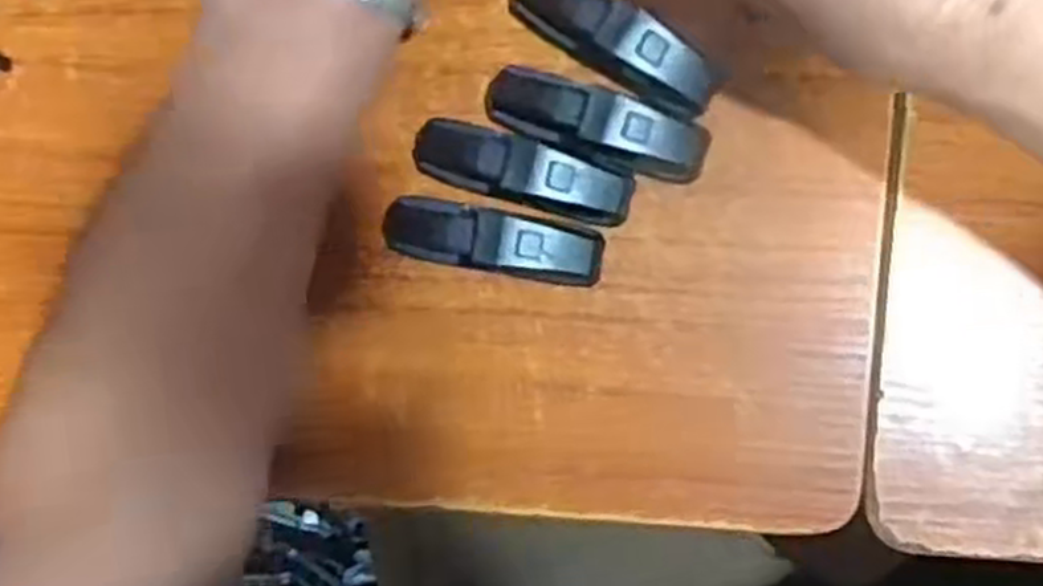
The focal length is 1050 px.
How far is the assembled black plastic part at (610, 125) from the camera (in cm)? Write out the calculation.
Endpoints: (490, 82), (703, 163)
Real span ≈ 7.7 cm
Span in pixels = sqrt((703 - 490)^2 + (163 - 82)^2) = 228 px
Distance = focal length * real span / span in pixels = 1050 * 7.7 / 228 = 35.5 cm
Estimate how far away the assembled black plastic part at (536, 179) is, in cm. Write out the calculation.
Endpoints: (414, 140), (631, 200)
Real span ≈ 7.6 cm
Span in pixels = sqrt((631 - 414)^2 + (200 - 140)^2) = 225 px
Distance = focal length * real span / span in pixels = 1050 * 7.6 / 225 = 35.5 cm
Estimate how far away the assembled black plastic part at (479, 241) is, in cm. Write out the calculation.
Endpoints: (383, 222), (602, 259)
Real span ≈ 7.6 cm
Span in pixels = sqrt((602 - 383)^2 + (259 - 222)^2) = 222 px
Distance = focal length * real span / span in pixels = 1050 * 7.6 / 222 = 35.9 cm
